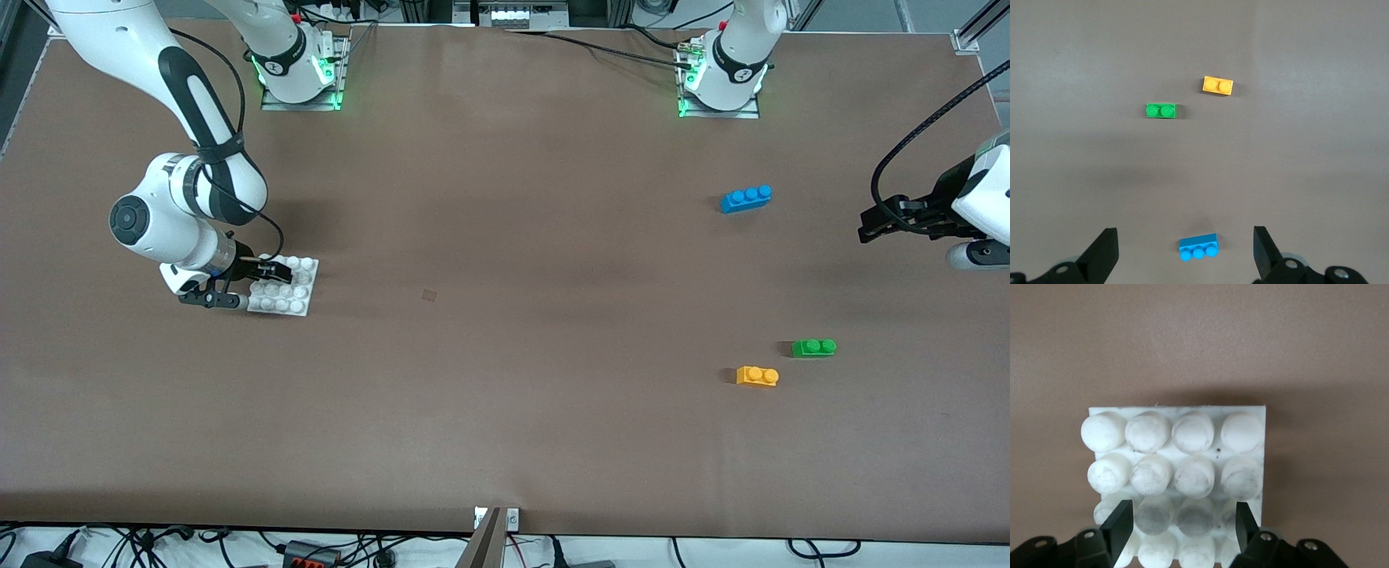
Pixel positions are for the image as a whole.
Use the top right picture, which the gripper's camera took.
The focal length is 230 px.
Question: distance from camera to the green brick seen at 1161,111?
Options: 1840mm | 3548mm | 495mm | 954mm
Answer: 495mm

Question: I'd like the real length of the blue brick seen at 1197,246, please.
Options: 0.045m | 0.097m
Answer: 0.097m

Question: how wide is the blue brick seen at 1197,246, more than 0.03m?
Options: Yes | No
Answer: Yes

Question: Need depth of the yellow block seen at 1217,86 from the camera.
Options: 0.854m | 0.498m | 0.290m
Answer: 0.498m

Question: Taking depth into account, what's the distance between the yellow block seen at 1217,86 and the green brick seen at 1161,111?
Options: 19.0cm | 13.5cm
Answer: 13.5cm

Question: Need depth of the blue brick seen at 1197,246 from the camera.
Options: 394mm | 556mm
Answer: 556mm

